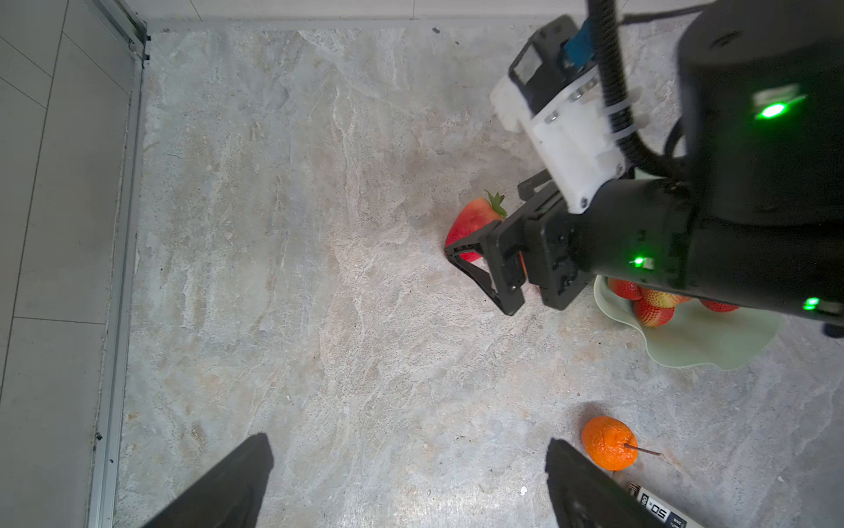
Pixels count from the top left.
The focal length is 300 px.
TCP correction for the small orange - right 0.20 metres, then down 0.20 metres
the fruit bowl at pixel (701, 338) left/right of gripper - right
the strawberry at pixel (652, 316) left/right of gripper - right
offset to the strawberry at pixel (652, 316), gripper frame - right 0.28 metres, then down 0.12 metres, then forward 0.22 metres
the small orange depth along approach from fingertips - 0.14 metres
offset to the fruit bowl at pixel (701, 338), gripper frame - right 0.34 metres, then down 0.14 metres, then forward 0.21 metres
